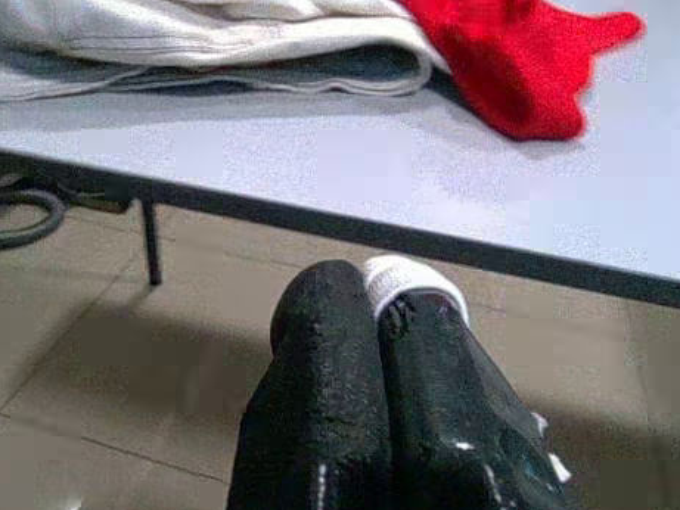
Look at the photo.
[INFO] greater camera distance (pixel x=428, y=313, pixel x=24, y=414): pixel x=24, y=414
[INFO] pixel x=134, y=473/the white cloth at x=410, y=285 farther from lens: pixel x=134, y=473
[INFO] pixel x=149, y=161 distance from viewpoint (inches): 11.0
[INFO] pixel x=463, y=155 z distance from camera (inches): 11.7
[INFO] estimated 3D distance, the white cloth at x=410, y=285 to pixel x=314, y=279 (inches): 0.5
